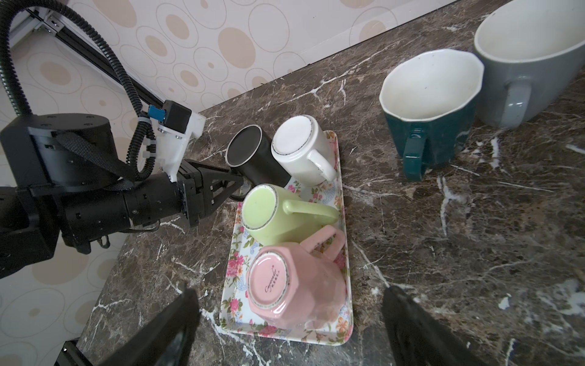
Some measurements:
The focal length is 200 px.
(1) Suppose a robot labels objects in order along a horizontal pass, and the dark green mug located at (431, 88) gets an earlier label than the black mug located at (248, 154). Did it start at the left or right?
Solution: right
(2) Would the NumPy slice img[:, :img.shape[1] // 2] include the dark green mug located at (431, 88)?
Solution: no
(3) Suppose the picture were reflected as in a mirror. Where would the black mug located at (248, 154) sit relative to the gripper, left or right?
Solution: right
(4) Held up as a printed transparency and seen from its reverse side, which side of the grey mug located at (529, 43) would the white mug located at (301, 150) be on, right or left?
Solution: right
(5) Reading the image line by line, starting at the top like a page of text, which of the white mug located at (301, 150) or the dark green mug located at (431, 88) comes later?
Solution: the white mug
